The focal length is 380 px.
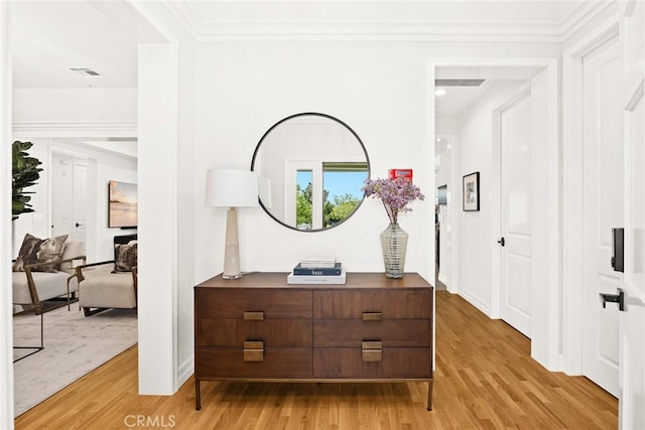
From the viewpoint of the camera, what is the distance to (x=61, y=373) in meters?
2.76

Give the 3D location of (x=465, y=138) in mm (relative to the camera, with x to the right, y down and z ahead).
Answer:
(1920, -1031, 5160)

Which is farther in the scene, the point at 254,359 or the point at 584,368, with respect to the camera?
the point at 584,368

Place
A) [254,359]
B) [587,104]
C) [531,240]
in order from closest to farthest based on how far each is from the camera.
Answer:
[254,359] → [587,104] → [531,240]

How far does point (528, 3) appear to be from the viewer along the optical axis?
2.65 meters

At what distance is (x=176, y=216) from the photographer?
2.44 metres

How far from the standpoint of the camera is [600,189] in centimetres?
250

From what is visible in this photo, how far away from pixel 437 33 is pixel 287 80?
112 centimetres

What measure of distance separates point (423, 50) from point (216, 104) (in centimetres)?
154

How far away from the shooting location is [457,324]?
13.0 ft

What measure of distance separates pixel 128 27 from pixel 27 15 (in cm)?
113

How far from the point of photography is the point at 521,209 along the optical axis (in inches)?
144

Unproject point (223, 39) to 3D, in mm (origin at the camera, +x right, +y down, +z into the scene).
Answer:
(-715, -1263, 2760)

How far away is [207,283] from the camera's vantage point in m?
2.33

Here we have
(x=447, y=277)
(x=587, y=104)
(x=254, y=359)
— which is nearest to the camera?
(x=254, y=359)

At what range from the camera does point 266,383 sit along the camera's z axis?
8.55 feet

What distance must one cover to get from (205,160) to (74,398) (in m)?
1.73

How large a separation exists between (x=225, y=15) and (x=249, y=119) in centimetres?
73

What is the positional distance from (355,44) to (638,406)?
2526 mm

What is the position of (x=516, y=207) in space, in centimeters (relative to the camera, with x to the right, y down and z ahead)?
(191, -7, 378)

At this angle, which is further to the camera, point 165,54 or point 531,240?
point 531,240

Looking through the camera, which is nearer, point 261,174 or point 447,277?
point 261,174

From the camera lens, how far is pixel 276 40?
2.75m
